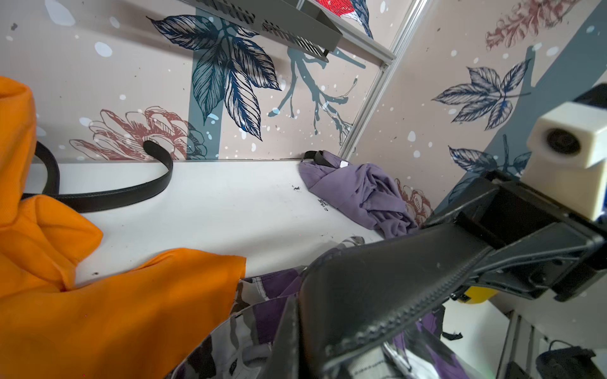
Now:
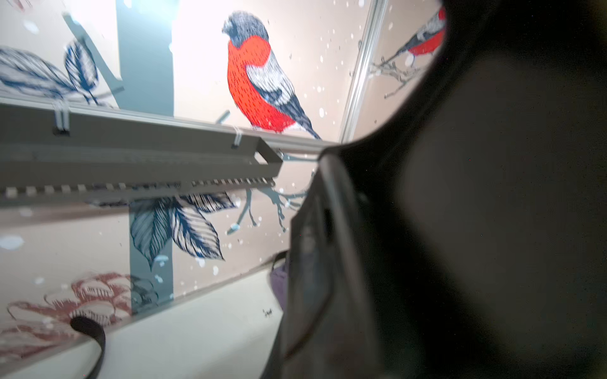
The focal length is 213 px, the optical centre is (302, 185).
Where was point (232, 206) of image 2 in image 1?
[277, 87]
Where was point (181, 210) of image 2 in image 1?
[235, 74]
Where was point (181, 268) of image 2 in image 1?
[227, 133]
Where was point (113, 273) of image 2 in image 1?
[176, 114]
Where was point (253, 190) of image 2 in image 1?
[298, 78]
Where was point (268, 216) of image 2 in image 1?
[305, 112]
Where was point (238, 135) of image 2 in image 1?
[301, 1]
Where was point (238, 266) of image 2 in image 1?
[271, 151]
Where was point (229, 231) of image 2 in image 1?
[270, 114]
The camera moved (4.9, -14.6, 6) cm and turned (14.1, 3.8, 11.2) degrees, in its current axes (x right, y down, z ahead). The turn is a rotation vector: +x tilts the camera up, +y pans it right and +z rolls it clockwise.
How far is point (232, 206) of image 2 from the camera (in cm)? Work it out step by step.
Same point in image 1: (277, 87)
Lens distortion: small, but non-square pixels can throw off triangulation
Depth ≈ 62.3 cm
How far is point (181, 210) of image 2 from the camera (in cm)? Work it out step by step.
Same point in image 1: (235, 74)
Lens distortion: small, but non-square pixels can throw off triangulation
Depth ≈ 52.6 cm
